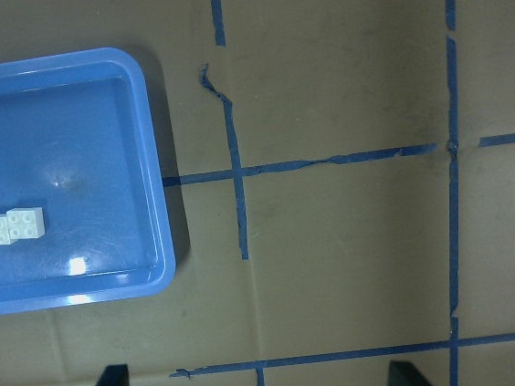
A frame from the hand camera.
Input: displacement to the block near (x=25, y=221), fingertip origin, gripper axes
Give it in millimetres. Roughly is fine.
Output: left 236 mm, up 27 mm, forward 315 mm
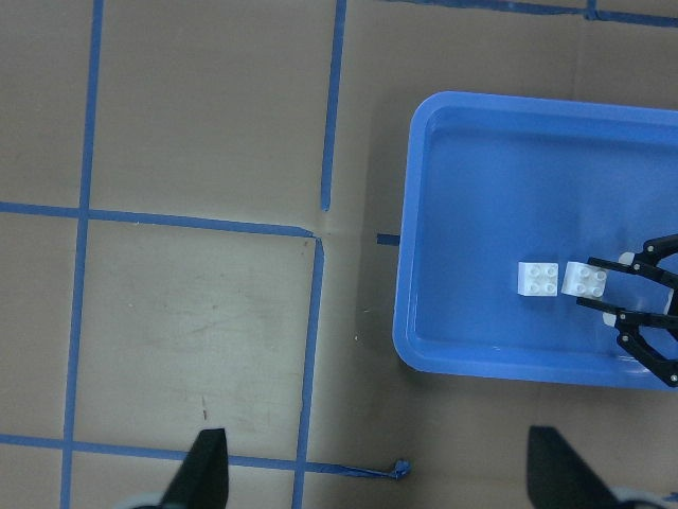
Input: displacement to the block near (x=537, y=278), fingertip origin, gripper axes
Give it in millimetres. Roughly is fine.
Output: right 177 mm, up 3 mm, forward 317 mm
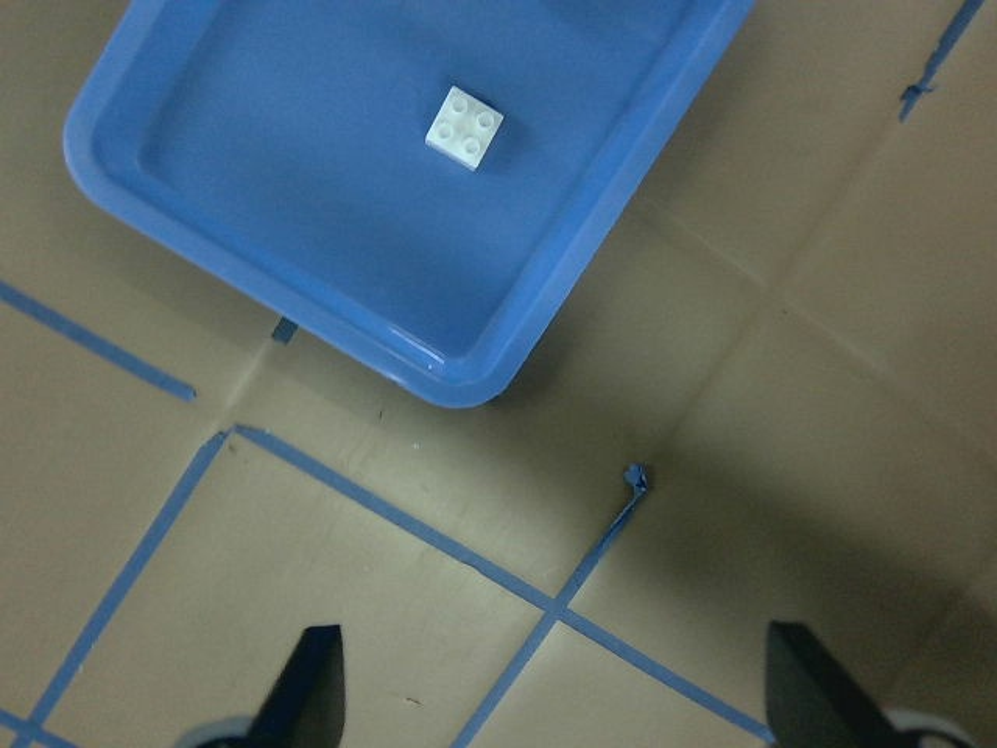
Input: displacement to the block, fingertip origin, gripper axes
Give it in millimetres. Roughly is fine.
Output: left 33 mm, up 170 mm, forward 255 mm
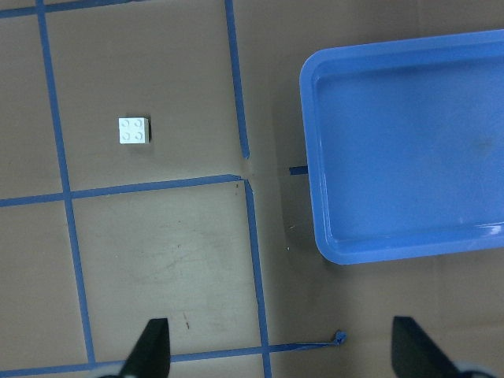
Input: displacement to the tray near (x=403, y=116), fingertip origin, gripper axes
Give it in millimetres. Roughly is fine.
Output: right 181 mm, up 120 mm, forward 325 mm
